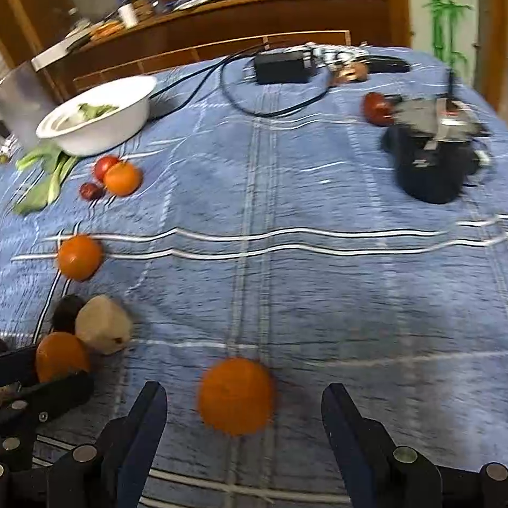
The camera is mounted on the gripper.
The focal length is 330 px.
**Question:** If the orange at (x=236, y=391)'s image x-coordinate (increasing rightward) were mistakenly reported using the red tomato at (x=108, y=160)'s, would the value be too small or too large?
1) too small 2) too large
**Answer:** 1

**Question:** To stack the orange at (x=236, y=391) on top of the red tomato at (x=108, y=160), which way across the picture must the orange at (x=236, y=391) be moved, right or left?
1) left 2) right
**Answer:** 1

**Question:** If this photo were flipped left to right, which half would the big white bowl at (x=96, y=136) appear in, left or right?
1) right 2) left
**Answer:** 1

